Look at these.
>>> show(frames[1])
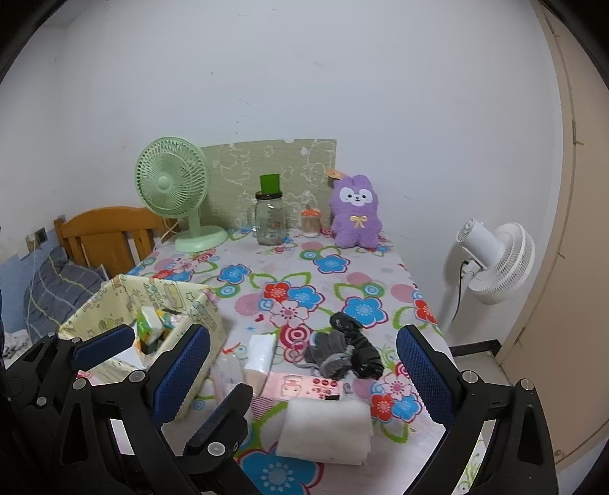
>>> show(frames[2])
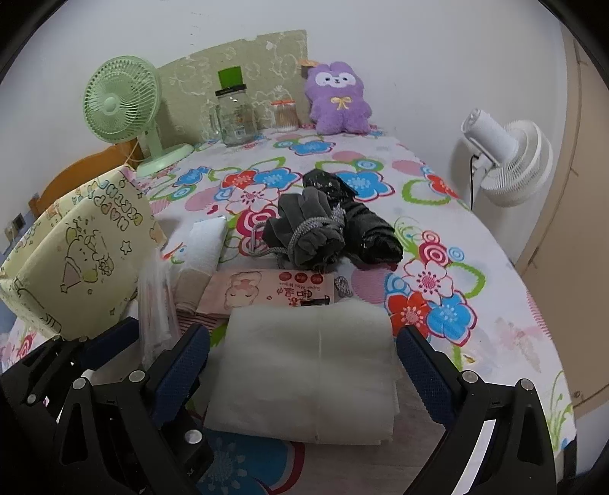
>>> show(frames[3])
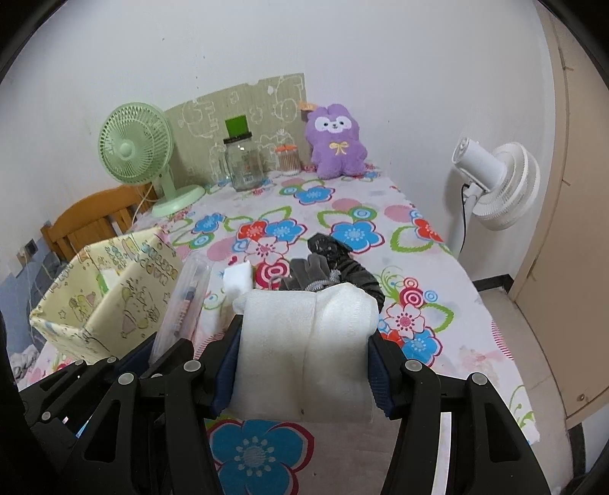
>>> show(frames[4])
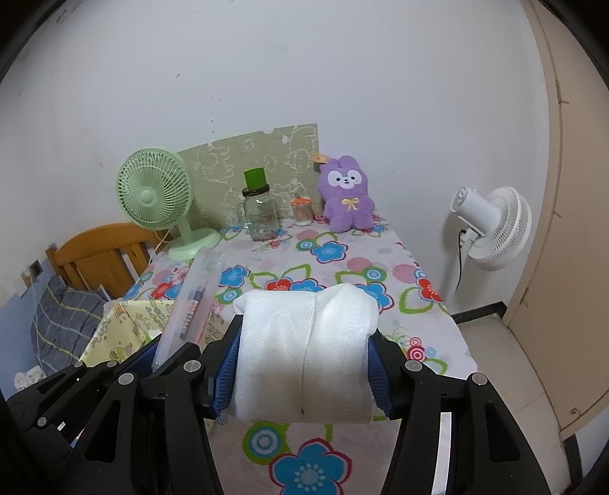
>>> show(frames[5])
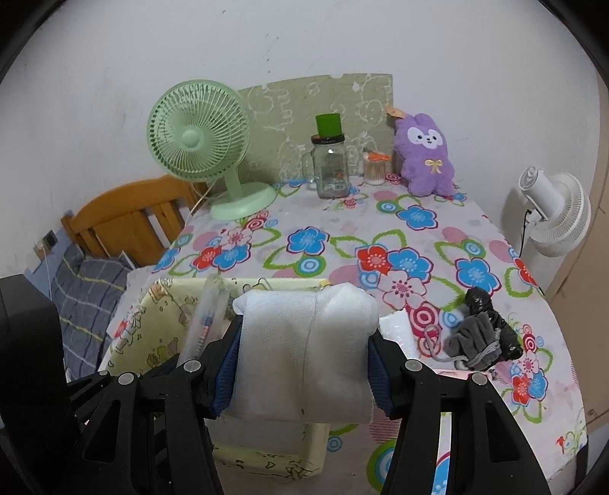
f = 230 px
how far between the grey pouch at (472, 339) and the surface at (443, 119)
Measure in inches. around 22.6 inches
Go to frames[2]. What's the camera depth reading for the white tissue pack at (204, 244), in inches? around 7.3 inches
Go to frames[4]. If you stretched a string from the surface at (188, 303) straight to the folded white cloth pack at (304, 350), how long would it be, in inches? around 3.6 inches
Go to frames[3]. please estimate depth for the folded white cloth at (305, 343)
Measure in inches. around 3.8 inches
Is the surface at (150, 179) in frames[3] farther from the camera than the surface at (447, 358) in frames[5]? yes
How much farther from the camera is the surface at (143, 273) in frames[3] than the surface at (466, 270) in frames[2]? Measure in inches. 1.4 inches
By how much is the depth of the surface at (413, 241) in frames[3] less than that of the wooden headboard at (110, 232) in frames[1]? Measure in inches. 18.4 inches
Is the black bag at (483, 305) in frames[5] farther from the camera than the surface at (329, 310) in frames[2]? yes
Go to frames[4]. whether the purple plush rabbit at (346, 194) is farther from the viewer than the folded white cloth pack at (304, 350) yes
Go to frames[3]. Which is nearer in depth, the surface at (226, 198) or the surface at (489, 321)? the surface at (489, 321)
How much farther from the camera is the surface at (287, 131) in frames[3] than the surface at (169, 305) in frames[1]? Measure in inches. 11.3 inches
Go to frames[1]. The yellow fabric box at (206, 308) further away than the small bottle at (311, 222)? no
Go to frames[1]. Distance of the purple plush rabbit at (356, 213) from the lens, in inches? around 23.3 inches
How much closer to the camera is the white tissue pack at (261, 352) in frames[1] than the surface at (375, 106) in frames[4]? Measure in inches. 10.3 inches
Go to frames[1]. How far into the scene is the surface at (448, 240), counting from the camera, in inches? around 28.7 inches
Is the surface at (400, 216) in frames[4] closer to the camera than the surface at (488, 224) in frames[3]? no
